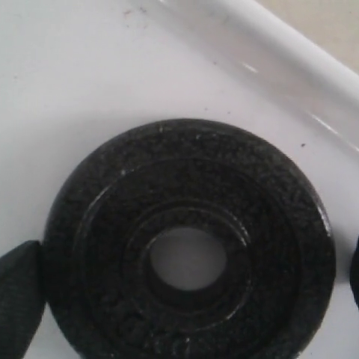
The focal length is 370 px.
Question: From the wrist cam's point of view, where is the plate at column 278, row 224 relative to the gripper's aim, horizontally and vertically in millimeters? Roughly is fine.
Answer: right by 23 millimeters, up by 15 millimeters

